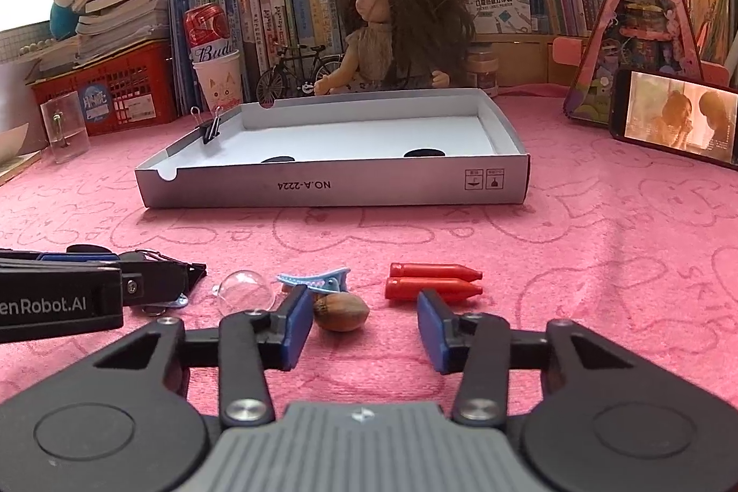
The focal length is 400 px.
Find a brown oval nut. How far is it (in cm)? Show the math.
Pixel: (337, 311)
Endpoints: (341, 292), (341, 332)
Apparent size = 332 - 292 = 40 px
Physical size ≈ 1.7 cm
Depth = focal length · physical size / apparent size = 400 · 1.7 / 40 = 17.0 cm
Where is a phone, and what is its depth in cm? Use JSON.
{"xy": [663, 112], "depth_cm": 32.2}
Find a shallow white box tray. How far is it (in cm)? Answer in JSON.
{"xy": [349, 163], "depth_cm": 26.1}
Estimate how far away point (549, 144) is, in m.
0.362
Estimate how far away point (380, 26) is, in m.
0.504
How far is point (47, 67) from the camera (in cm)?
62.1
